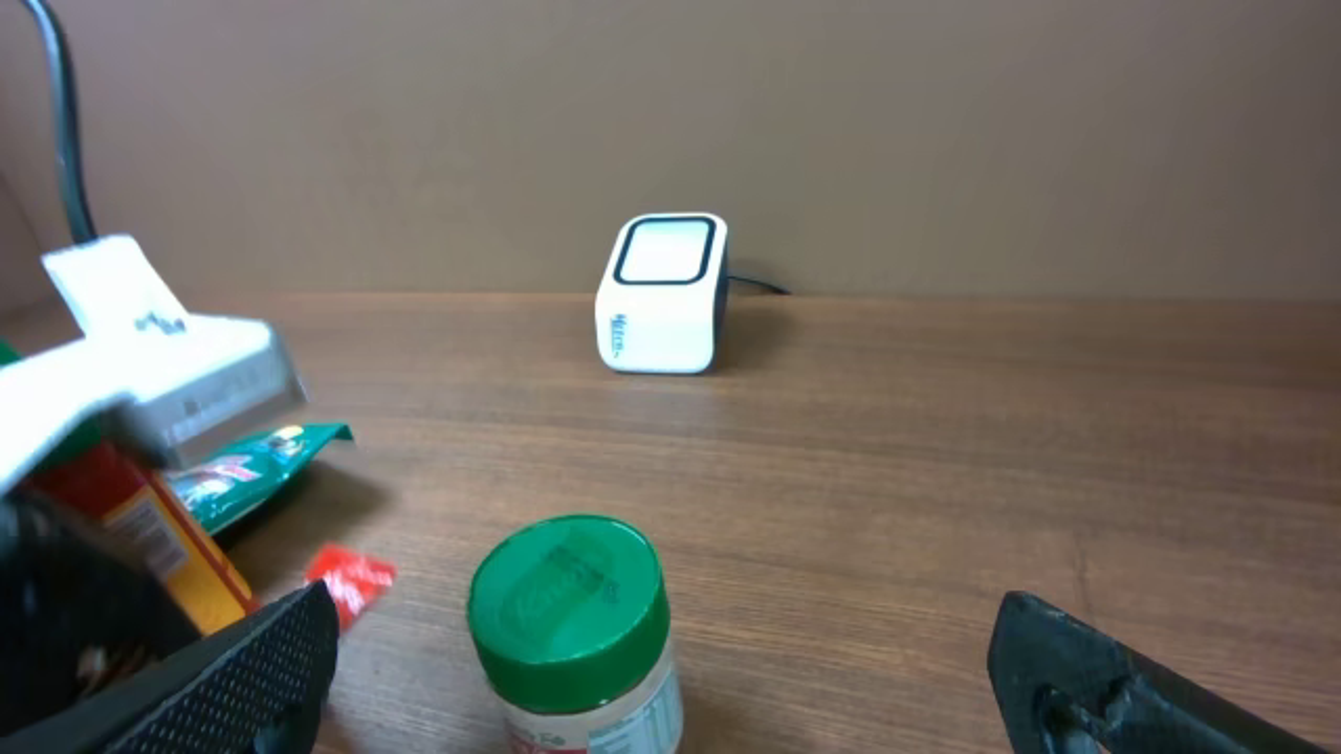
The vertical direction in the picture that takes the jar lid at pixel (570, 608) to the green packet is up.
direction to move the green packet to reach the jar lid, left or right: right
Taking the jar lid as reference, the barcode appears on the left side in the photo.
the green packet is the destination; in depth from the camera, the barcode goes farther
